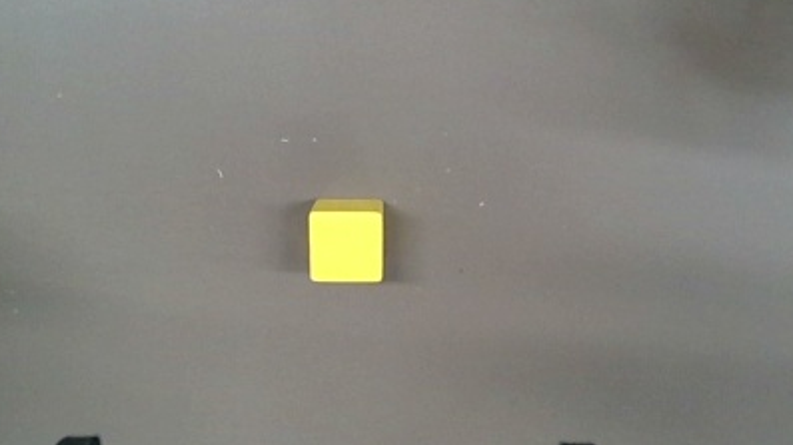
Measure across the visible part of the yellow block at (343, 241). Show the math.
Actual span ≈ 4.8 cm
Opposite edges: (310, 241), (382, 241)
Apparent span = 382 − 310 = 72 px
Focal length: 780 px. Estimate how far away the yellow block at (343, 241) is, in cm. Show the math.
Distance from the camera = focal length × actual span / apparent span = 780 × 4.8 / 72 = 52.0 cm
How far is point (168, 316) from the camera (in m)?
0.59
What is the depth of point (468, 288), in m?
0.58
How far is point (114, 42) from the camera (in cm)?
55.3
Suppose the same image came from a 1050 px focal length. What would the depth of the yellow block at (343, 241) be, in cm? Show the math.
Distance from the camera = focal length × actual span / apparent span = 1050 × 4.8 / 72 = 70.0 cm
